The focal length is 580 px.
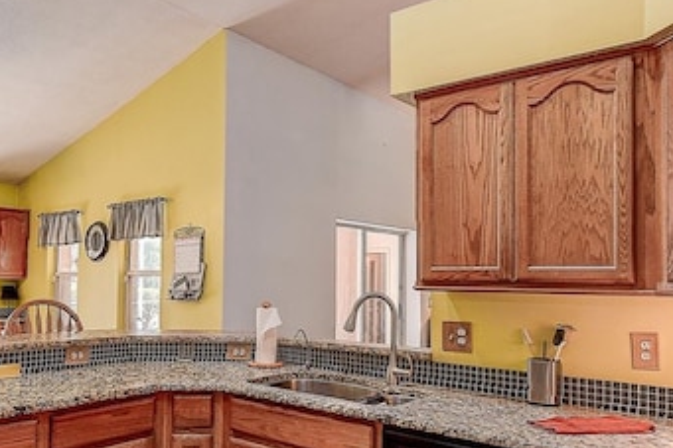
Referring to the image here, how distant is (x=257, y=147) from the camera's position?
4.48m

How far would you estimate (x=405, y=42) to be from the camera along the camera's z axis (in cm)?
258

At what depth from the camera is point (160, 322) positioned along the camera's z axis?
4534mm

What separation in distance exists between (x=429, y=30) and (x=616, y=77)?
746 millimetres

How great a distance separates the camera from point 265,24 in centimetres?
433

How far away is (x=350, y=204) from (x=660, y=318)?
132 inches

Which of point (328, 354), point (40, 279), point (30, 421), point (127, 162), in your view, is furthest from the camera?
point (40, 279)

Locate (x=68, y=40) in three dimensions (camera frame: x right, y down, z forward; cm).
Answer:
(-191, -130, 400)

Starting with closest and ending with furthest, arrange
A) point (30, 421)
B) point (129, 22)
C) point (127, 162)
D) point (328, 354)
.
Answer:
point (30, 421) → point (328, 354) → point (129, 22) → point (127, 162)

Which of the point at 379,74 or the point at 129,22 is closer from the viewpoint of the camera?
the point at 129,22

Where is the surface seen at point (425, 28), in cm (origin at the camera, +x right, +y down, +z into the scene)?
(34, -79, 253)

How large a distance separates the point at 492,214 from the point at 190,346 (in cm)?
171

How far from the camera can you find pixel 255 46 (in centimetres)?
454

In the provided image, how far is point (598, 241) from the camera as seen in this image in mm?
2082

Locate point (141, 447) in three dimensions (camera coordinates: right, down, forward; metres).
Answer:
(-0.82, 0.93, 2.28)

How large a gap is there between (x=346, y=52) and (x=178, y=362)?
298 cm

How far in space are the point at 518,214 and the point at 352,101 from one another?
3526 millimetres

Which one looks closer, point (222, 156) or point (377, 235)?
point (222, 156)

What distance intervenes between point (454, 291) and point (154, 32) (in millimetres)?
3012

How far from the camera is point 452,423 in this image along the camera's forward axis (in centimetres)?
195

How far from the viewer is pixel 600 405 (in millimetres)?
2280

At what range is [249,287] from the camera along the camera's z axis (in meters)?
4.35
